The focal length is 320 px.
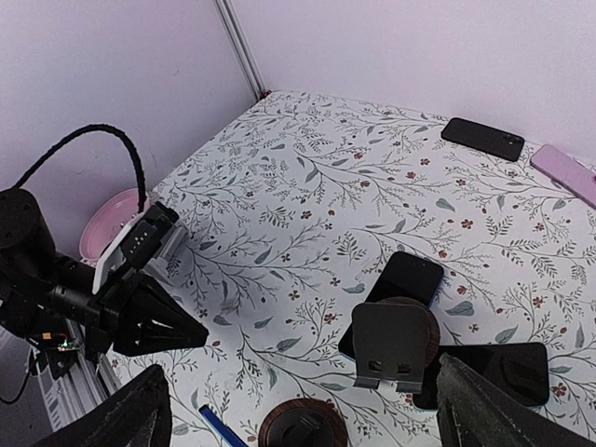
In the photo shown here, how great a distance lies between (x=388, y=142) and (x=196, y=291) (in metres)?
0.41

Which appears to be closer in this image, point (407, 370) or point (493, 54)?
point (407, 370)

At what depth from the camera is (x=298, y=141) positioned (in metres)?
0.62

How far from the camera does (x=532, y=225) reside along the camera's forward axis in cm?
34.8

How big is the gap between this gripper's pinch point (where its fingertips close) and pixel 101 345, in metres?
0.21

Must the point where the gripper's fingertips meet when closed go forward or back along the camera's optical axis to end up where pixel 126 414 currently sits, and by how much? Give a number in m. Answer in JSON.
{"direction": "back", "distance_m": 0.027}

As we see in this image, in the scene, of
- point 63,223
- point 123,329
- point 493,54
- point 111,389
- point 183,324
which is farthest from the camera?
point 63,223

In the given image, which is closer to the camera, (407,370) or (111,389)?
(407,370)

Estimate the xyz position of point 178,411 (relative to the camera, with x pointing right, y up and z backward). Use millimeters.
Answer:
(-149, -234, -325)

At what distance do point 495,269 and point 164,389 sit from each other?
1.217 feet

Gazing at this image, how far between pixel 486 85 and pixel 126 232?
21.92 inches

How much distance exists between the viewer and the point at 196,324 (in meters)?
0.27

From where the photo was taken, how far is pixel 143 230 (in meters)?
0.23

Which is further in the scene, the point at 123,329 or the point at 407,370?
the point at 407,370

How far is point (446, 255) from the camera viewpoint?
14.40 inches

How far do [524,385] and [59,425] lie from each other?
0.64 metres

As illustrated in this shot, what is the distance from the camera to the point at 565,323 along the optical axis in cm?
25.5

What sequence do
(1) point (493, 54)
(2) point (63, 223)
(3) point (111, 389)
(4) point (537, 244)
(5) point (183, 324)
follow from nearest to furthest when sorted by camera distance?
(5) point (183, 324), (4) point (537, 244), (3) point (111, 389), (1) point (493, 54), (2) point (63, 223)

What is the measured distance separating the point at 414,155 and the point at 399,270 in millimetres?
228

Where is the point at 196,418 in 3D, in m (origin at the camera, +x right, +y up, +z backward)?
(-0.121, -0.234, -0.314)

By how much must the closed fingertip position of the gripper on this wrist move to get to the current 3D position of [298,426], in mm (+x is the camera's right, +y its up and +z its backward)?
(-2, -147, -171)

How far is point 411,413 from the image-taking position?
0.26 metres

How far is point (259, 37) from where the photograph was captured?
28.12 inches

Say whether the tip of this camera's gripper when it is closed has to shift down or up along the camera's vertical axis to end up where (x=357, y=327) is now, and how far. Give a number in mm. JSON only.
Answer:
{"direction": "down", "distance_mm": 42}

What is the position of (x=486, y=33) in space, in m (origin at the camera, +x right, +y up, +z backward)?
(0.292, 0.292, -0.374)

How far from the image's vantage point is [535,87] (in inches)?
14.76

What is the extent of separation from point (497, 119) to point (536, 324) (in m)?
0.37
